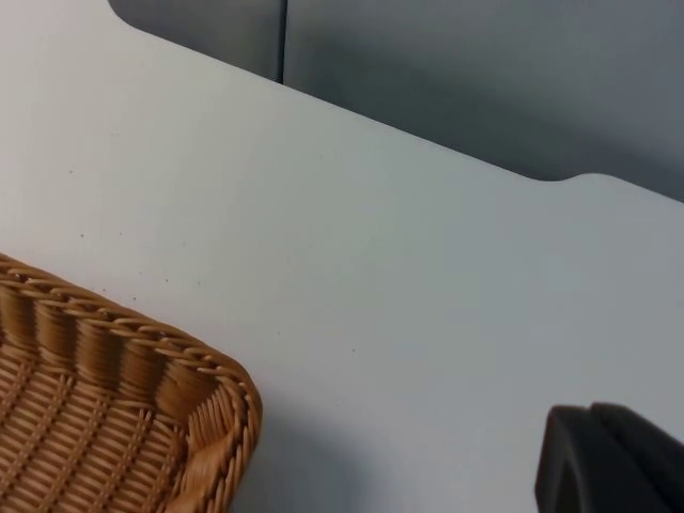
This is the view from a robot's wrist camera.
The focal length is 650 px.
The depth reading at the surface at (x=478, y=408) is 41 centimetres.
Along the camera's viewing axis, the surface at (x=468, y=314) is 44 centimetres out.
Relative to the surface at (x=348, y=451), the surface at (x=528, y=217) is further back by 9 centimetres.
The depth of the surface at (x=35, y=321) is 36 centimetres.
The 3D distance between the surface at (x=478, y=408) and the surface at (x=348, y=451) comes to 9 centimetres.
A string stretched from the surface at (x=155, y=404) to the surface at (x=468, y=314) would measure 21 centimetres.
